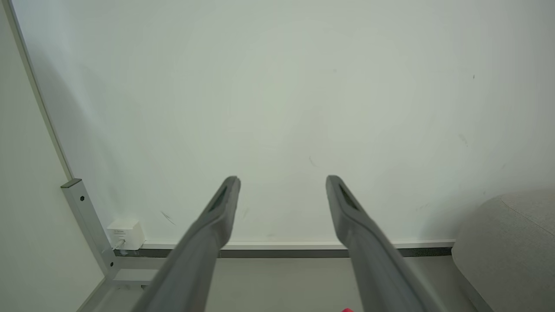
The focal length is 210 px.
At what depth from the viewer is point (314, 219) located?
0.711m

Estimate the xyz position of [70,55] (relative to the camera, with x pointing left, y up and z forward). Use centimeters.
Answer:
(54.7, 28.7, 52.8)

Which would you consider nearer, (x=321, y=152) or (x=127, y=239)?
(x=321, y=152)

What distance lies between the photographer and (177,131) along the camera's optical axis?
0.600 metres

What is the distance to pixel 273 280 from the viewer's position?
693 mm

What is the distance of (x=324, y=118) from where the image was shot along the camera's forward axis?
1.893 ft

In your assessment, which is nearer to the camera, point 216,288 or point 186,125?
point 186,125

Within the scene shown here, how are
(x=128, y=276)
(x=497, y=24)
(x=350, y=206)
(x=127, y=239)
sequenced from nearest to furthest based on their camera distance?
(x=350, y=206) → (x=497, y=24) → (x=128, y=276) → (x=127, y=239)

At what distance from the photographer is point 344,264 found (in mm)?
741

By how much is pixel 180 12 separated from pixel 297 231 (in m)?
0.708

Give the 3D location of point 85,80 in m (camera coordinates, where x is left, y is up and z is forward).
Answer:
(0.524, 0.227, 0.552)

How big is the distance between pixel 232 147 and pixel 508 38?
0.762m

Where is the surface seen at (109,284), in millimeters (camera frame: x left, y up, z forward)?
(505, -361, 607)

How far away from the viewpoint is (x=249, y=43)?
51.1cm

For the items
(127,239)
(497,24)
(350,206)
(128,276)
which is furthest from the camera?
(127,239)

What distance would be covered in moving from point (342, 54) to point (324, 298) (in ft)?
2.249

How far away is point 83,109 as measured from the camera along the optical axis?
0.582 m

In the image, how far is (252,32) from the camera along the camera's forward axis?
1.646ft

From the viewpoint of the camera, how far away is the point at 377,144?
0.602m

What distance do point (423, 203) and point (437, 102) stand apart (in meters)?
0.321

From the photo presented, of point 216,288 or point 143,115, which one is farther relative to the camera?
point 216,288

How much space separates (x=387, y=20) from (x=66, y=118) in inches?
35.63

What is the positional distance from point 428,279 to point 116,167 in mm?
1060
